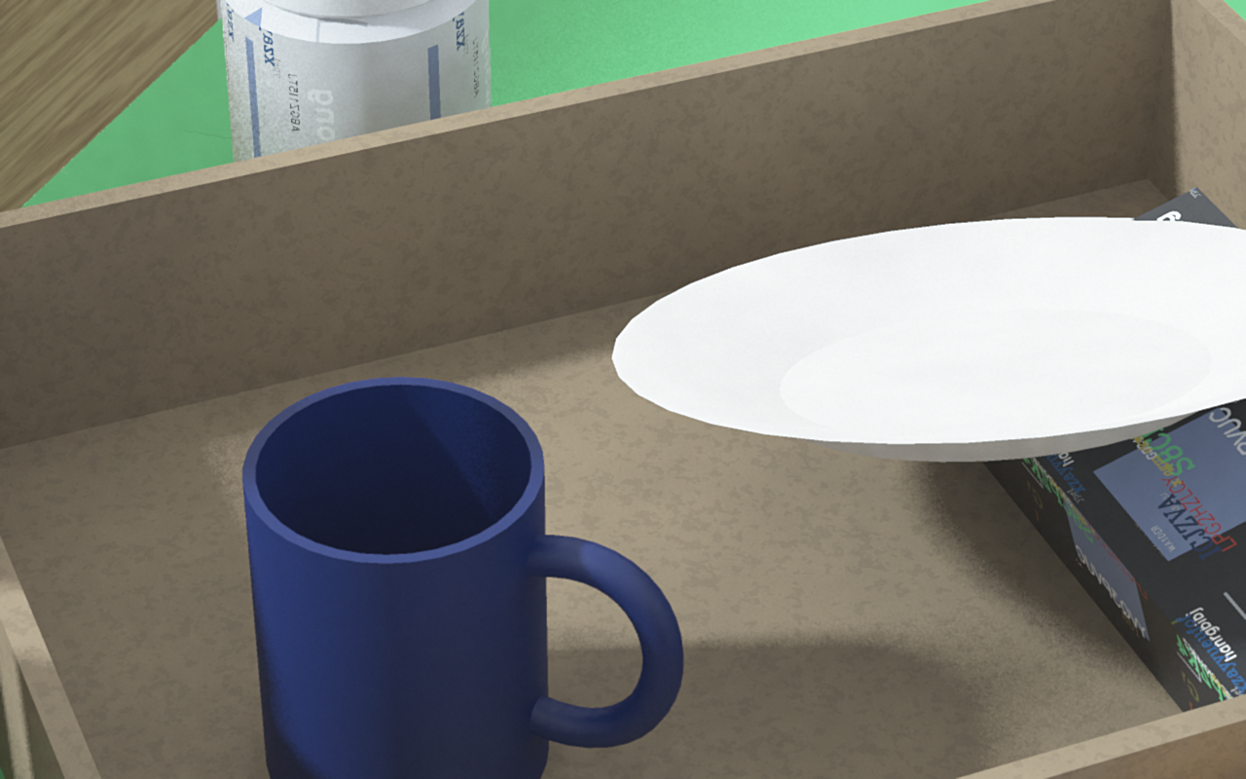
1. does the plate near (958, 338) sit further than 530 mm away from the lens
Yes
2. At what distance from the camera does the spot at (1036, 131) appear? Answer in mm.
1026 mm
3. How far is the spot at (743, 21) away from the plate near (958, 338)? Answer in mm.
270 mm
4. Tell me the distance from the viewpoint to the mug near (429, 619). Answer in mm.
778 mm
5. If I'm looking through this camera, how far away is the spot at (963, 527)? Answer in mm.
918 mm
